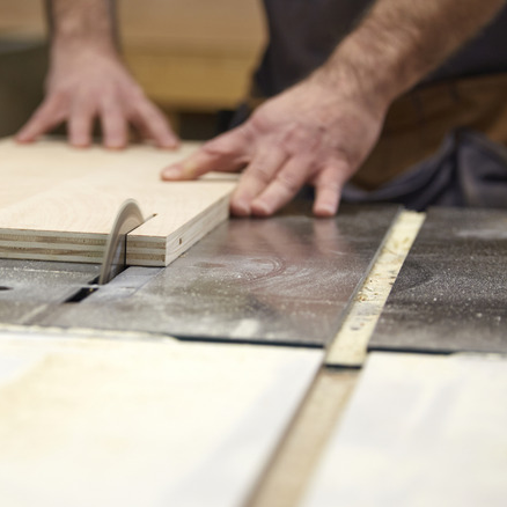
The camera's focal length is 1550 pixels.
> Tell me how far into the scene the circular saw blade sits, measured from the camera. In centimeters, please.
96.8
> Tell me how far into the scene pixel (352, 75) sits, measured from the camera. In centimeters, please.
128.0
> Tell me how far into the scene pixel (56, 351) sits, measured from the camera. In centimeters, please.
80.8
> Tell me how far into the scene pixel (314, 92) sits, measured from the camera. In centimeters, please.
126.8
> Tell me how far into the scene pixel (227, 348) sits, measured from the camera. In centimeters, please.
81.7
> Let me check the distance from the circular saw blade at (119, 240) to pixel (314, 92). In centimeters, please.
36.1
